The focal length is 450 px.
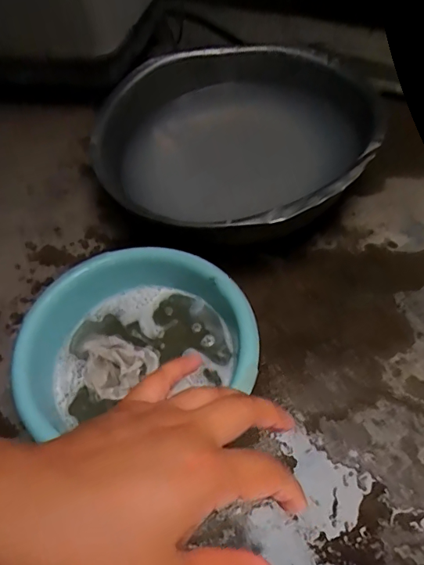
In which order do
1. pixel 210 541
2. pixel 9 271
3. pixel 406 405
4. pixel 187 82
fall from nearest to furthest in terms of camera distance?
pixel 210 541
pixel 406 405
pixel 9 271
pixel 187 82

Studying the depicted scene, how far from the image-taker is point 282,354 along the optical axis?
2.489 feet

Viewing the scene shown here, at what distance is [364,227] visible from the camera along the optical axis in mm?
889

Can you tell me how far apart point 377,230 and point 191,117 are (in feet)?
1.605

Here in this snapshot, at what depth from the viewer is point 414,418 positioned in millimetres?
687

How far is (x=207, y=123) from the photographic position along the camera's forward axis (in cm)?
105.1

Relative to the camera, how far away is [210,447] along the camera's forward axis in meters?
0.194

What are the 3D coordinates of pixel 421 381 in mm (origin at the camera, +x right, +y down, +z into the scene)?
(333, 158, 713)

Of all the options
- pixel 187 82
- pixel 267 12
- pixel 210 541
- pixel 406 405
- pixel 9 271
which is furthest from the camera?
pixel 267 12

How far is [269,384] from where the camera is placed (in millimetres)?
726

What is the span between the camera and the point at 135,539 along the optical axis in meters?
0.170

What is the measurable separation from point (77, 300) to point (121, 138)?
0.388 metres

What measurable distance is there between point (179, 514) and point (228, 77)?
1084 millimetres

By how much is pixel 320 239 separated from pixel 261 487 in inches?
29.28

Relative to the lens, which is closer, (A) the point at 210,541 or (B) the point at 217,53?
(A) the point at 210,541

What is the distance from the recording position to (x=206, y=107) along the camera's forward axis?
1.055 m

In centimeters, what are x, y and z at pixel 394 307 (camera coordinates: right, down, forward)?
(32.3, 4.5, 79.3)

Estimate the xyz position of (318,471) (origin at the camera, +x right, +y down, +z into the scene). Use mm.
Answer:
(157, 279, 662)

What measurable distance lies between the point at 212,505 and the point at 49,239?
2.773 ft

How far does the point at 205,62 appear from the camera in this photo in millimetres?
1024

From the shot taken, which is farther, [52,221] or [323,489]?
[52,221]

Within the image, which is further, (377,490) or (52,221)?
(52,221)

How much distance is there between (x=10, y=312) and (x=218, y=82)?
0.709m
